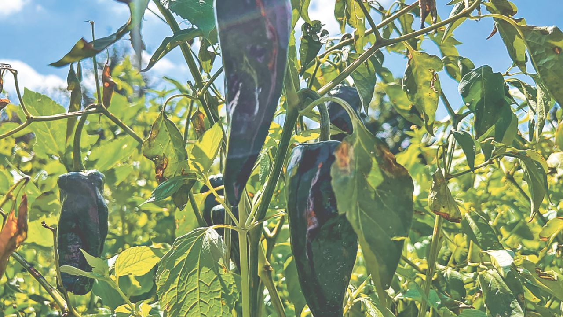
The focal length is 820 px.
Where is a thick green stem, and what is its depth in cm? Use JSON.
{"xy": [430, 263], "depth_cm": 80.8}
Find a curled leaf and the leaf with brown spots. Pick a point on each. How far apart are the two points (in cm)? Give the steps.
Curled leaf: pixel (442, 199), depth: about 70.4 cm
Leaf with brown spots: pixel (373, 198), depth: about 48.8 cm
Offset in the image plane: about 8.5 cm
Depth offset = 70.4 - 48.8 = 21.6 cm
Distance = sqrt(offset in the image plane^2 + depth offset^2) = sqrt(8.5^2 + 21.6^2) = 23.2 cm
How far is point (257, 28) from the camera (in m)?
0.517
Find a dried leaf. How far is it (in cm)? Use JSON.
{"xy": [107, 86], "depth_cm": 75.6}
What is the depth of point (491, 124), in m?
0.680
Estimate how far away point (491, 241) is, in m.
0.852
